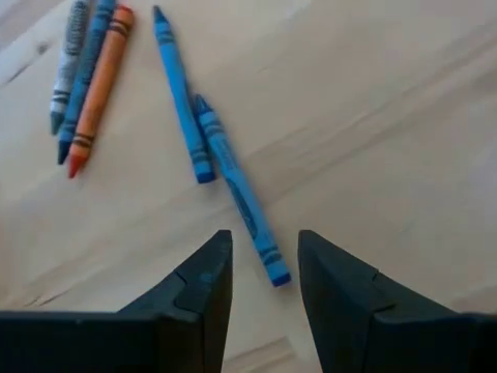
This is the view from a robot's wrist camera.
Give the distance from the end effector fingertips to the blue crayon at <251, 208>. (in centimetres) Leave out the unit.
3.5

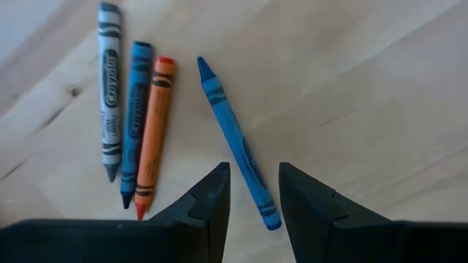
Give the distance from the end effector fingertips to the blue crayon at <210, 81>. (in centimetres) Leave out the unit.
4.9

